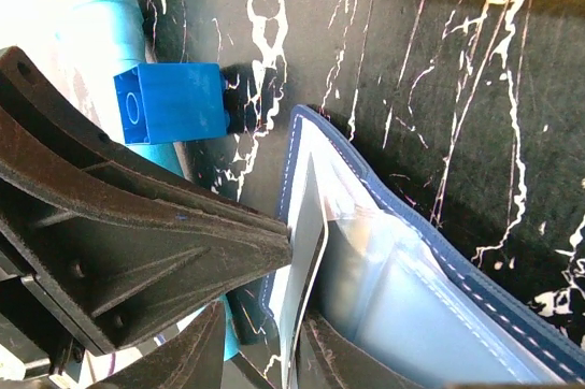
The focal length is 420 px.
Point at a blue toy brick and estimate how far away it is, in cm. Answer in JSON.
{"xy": [170, 101], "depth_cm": 17.7}
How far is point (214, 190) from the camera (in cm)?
22.9
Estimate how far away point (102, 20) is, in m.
0.217
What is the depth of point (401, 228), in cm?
12.1
